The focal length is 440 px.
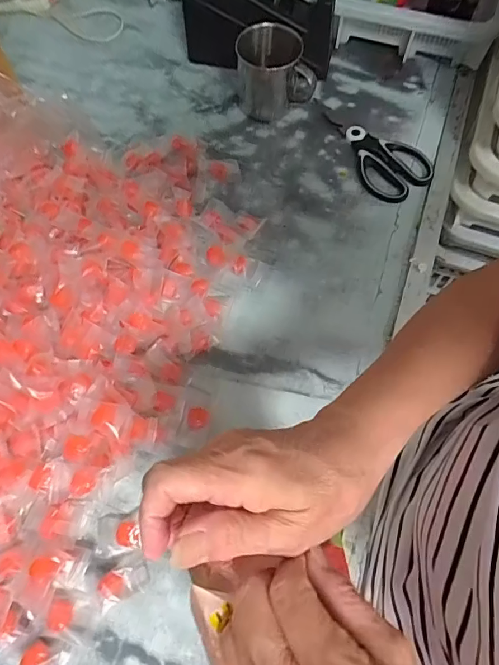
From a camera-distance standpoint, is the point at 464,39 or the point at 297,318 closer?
the point at 297,318

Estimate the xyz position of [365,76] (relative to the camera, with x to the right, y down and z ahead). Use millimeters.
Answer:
(163, -359, 618)

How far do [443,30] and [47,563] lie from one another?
74.2cm

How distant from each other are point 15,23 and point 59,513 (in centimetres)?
73.4

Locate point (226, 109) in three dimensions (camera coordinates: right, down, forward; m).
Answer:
(-0.032, -0.306, 0.602)

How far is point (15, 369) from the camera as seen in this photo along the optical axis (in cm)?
40.6

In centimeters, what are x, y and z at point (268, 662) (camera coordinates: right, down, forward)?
(0.8, 13.6, 18.1)

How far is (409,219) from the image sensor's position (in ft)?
1.723

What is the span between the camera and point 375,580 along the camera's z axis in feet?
1.184

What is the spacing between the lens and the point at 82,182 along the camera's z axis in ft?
1.705

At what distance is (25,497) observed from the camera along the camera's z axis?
1.268 feet

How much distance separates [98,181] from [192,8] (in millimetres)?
263

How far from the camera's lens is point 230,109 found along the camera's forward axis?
0.599 metres

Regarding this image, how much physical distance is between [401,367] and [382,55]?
561mm

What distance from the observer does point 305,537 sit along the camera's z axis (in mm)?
213

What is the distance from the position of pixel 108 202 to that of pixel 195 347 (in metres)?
0.208

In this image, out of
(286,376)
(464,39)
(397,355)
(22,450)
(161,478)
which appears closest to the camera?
(161,478)

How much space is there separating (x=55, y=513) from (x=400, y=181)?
0.518 meters

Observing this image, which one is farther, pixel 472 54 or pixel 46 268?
pixel 472 54

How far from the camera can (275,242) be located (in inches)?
20.23

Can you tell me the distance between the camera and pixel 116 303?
0.447 m

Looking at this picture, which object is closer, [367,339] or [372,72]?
[367,339]

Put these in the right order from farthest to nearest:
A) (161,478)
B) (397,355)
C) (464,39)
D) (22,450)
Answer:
(464,39), (22,450), (397,355), (161,478)
